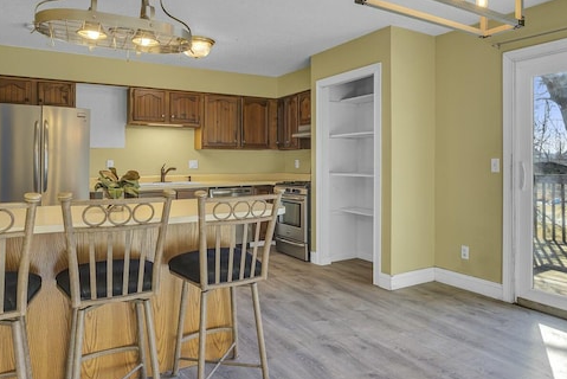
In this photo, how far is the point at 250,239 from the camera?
5600mm

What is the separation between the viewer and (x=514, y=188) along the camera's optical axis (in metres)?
3.64

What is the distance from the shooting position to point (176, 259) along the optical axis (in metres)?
2.36

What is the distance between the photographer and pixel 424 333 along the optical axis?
3.08 meters

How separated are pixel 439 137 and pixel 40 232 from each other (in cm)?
357

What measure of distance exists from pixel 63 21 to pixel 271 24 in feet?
6.89

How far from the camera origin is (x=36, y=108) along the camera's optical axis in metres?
4.49

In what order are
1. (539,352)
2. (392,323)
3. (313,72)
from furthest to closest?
(313,72)
(392,323)
(539,352)

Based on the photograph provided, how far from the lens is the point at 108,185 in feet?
8.34

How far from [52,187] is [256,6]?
9.07ft

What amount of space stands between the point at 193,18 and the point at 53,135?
6.44 ft

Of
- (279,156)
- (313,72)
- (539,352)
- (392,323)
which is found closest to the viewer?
(539,352)

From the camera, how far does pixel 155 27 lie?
233cm

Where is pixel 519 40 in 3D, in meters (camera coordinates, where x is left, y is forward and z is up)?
(-1.93, 3.52, 1.22)

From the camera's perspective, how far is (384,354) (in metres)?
2.76

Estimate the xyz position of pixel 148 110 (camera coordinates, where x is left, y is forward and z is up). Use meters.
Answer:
(1.69, 5.55, 0.99)

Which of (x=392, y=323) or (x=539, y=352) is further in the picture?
(x=392, y=323)

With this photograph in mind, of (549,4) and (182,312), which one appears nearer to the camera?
(182,312)

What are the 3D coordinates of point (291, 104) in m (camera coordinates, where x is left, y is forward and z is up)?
(-0.12, 6.03, 1.17)

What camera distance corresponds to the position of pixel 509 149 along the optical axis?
3645 millimetres

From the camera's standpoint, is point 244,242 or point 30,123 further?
point 30,123

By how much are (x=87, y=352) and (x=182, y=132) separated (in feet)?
13.4

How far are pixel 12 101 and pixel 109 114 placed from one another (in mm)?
1049
